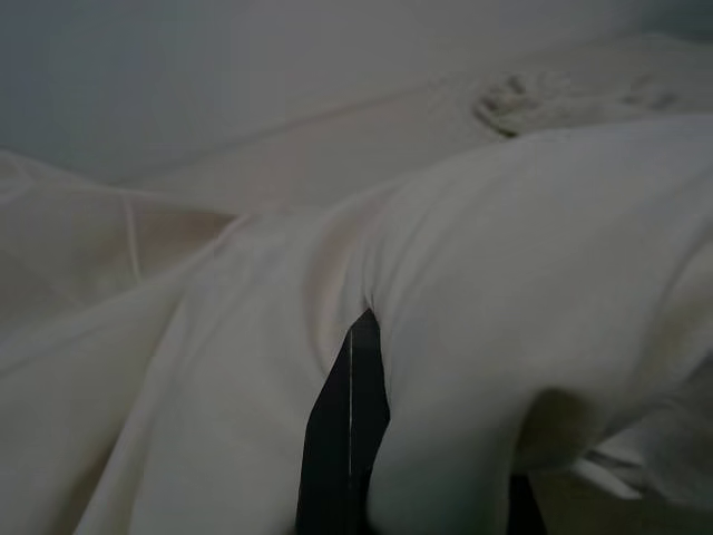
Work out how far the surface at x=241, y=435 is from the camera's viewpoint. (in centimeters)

about 9.1 centimeters

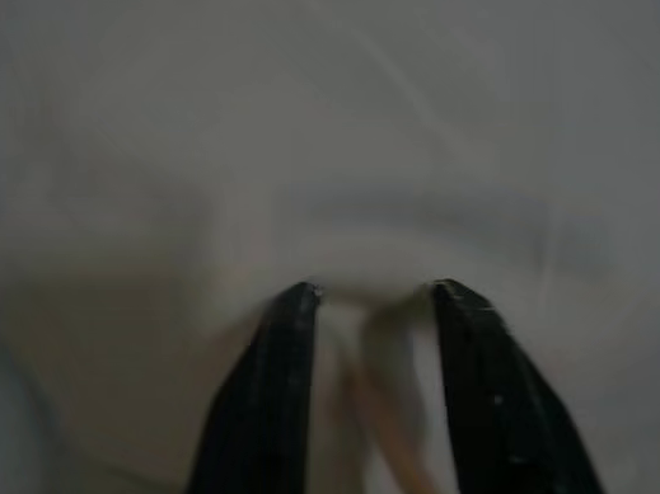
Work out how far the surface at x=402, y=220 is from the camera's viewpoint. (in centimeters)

about 11.1 centimeters

